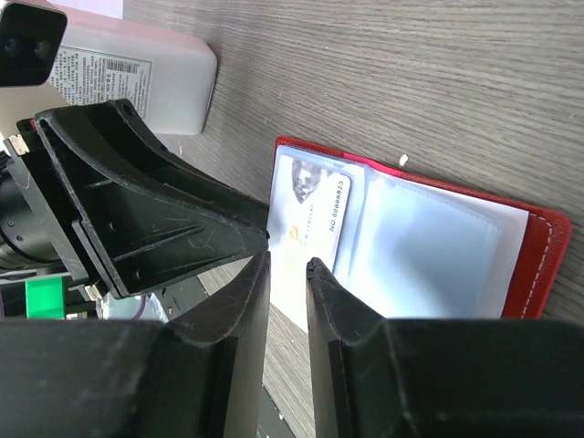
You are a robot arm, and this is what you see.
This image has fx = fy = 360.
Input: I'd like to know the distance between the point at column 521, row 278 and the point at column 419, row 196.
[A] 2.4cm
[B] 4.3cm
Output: B
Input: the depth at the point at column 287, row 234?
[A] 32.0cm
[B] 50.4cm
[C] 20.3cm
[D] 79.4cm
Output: C
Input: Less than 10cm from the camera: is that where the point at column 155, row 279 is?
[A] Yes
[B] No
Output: B
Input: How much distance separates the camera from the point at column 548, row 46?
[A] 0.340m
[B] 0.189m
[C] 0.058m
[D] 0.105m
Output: D
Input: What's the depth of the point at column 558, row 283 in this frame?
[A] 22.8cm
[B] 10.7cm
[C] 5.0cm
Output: B
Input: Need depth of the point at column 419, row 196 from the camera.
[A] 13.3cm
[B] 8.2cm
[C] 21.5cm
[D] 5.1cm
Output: A
